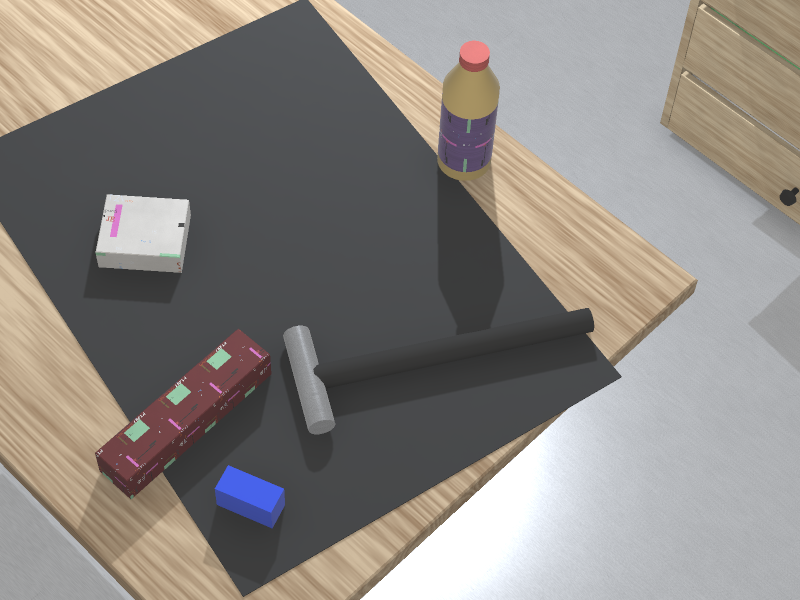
From where this photo was taken, how far away is the block at 250,496 in metres? Number only.
1.58
Work out how far pixel 457,205 is from the camera's viewpoint. Measure in metres. Number only.
1.81
what depth is the box at 143,233 at
Measure in metres. Number only.
1.75
Is distance camera to the bottle at 468,114 smaller than 0.9 meters?
no
How far away from the viewer does pixel 147,259 sit in metres? Number only.
1.74
